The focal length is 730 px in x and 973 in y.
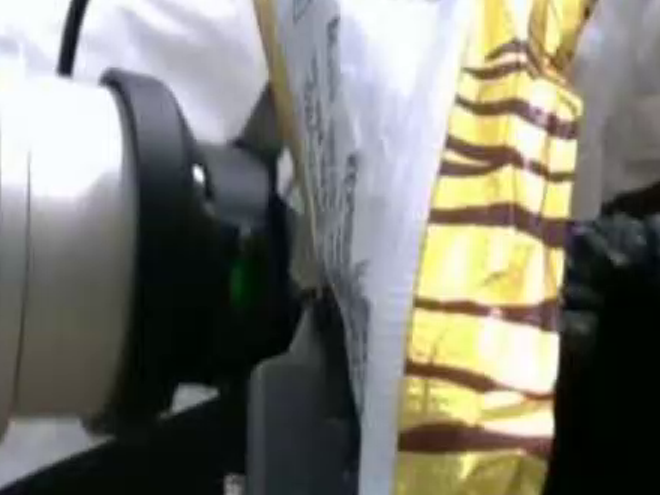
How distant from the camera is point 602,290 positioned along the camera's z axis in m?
0.265

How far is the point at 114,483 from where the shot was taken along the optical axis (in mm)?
471

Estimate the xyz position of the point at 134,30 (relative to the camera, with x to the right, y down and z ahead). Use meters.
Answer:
(-0.120, -0.098, 0.448)

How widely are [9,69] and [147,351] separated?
0.176 feet

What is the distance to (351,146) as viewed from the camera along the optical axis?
11.4cm

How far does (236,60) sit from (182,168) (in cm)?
31.5

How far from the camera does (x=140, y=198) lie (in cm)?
15.9

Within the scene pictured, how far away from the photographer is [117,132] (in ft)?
0.538

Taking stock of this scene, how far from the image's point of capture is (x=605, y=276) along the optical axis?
10.43 inches

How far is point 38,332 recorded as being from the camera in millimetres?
149

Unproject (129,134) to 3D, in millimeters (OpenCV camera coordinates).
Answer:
(-46, -19, 165)

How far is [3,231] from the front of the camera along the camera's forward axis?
142 mm

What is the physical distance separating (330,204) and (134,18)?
0.366 metres

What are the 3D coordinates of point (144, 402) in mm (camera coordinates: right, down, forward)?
(-44, 28, 169)

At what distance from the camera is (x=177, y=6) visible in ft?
1.506
